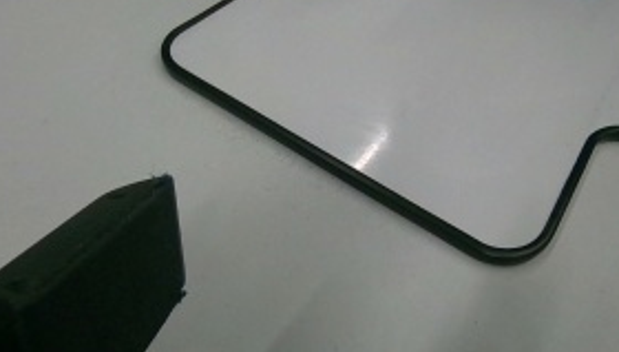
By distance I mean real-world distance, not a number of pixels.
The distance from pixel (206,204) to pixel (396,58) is 9.7 centimeters.
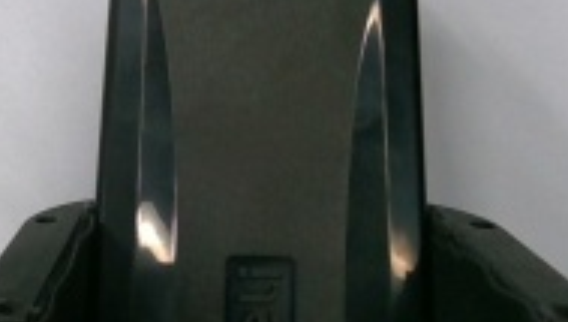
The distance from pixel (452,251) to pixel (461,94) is 6.6 centimeters.
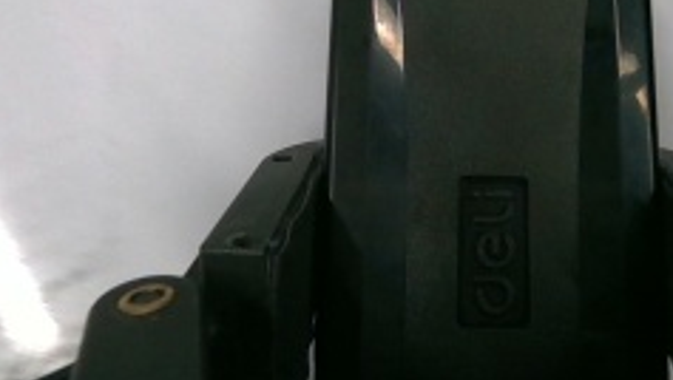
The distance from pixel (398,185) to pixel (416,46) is 1.9 centimeters.
